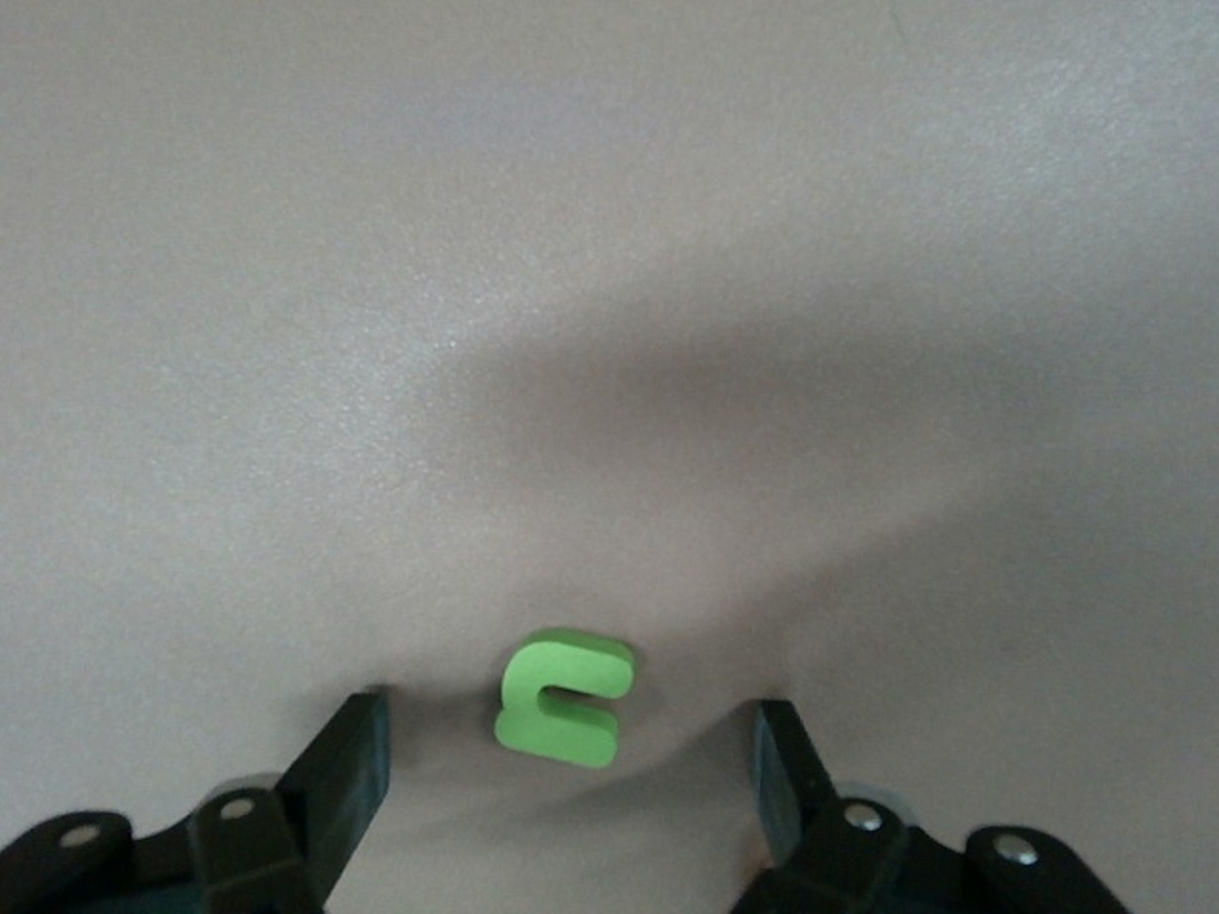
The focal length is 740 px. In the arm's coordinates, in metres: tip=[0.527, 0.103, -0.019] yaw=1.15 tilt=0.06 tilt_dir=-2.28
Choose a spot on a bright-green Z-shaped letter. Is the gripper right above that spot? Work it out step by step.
Bright-green Z-shaped letter: at (539, 724)
Spot straight below the gripper: (569, 744)
Error right in the picture ≈ -0.003 m
Error up in the picture ≈ 0.013 m
Picture right, in the arm's axes = (cos(yaw), sin(yaw)) = (cos(1.15), sin(1.15)) = (0.408, 0.913)
Picture up, in the arm's axes = (-sin(yaw), cos(yaw)) = (-0.913, 0.408)
Move = error right * picture right + error up * picture up = -0.003 * (0.408, 0.913) + 0.013 * (-0.913, 0.408) = (-0.013, 0.003) m
Target = tip + move = (0.527, 0.103) + (-0.013, 0.003) = (0.514, 0.106) m
Length of the move = sqrt((-0.013)^2 + 0.003^2) = 0.013 m
Lined up (within 0.02 m)? 0.013 < 0.02, so yes
